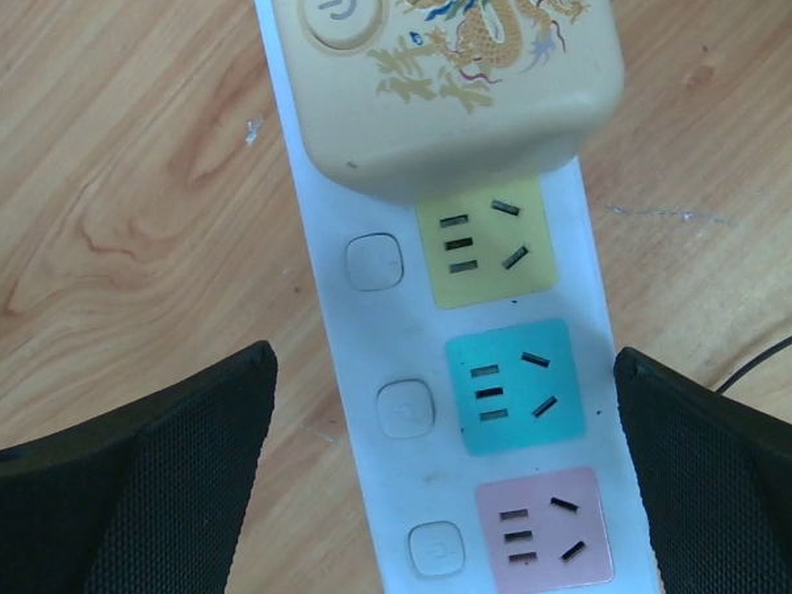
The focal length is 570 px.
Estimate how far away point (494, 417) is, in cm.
15.7
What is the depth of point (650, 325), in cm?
18.1
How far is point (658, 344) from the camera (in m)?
0.181
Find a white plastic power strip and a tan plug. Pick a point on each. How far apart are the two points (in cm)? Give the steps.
White plastic power strip: at (390, 331), depth ≈ 15.8 cm
Tan plug: at (456, 62), depth ≈ 9.3 cm
Offset in the image plane ≈ 5.2 cm
Depth offset = 15.8 - 9.3 = 6.5 cm
Total distance = √(offset in the image plane² + depth offset²) = √(5.2² + 6.5²) = 8.3 cm
